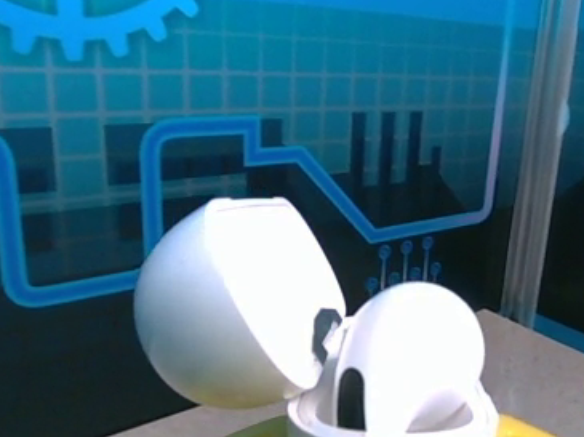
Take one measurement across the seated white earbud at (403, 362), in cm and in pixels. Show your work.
Real span ≈ 1.4 cm
Edges: (343, 337), (472, 390)
Apparent span = sqrt((472 - 343)^2 + (390 - 337)^2) = 139 px
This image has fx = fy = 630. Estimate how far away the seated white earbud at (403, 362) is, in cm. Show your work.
Depth = focal length * real span / apparent span = 630 * 1.4 / 139 = 6.3 cm
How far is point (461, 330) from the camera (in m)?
0.07
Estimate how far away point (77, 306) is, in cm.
54.2
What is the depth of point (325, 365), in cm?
6.5
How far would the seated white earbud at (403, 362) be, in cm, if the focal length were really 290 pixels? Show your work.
Depth = focal length * real span / apparent span = 290 * 1.4 / 139 = 2.9 cm
